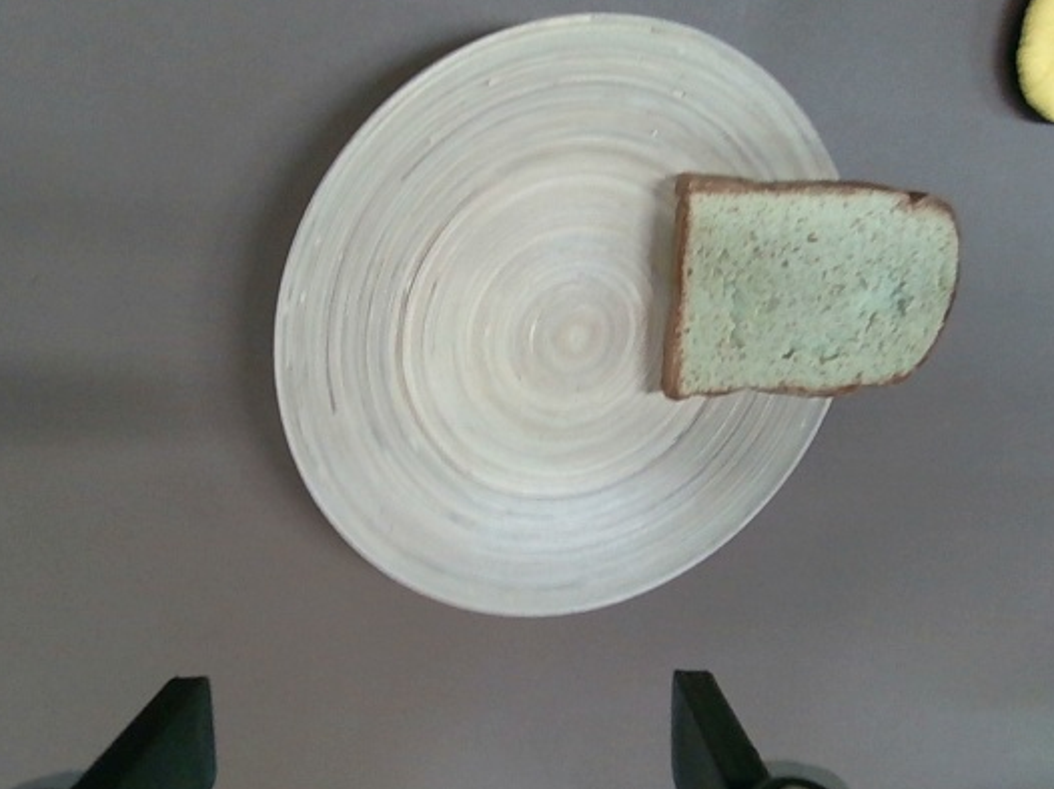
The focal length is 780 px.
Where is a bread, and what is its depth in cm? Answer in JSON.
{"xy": [816, 287], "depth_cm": 38.8}
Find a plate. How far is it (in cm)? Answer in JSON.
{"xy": [485, 437], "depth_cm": 40.6}
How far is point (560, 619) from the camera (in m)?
0.480
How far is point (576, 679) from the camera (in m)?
0.499
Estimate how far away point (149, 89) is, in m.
0.318
